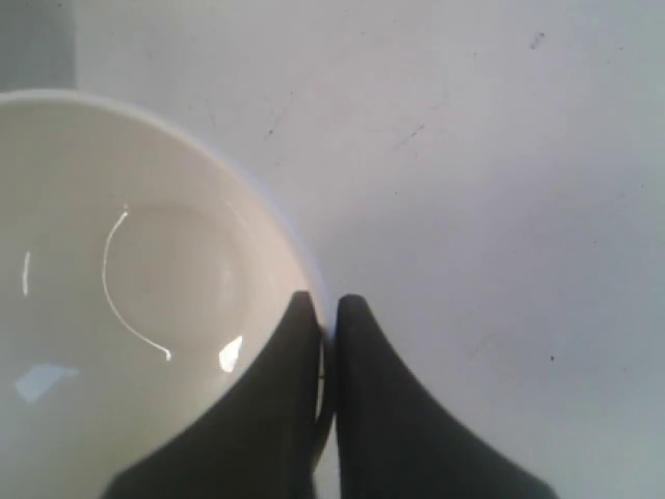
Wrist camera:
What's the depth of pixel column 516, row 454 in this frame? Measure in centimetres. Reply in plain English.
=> The distance from the camera to pixel column 516, row 454 is 20.7 centimeters.
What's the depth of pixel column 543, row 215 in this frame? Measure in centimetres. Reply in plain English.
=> The distance from the camera to pixel column 543, row 215 is 20.9 centimeters.
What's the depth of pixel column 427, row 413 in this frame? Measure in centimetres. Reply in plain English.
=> The distance from the camera to pixel column 427, row 413 is 8.1 centimeters.
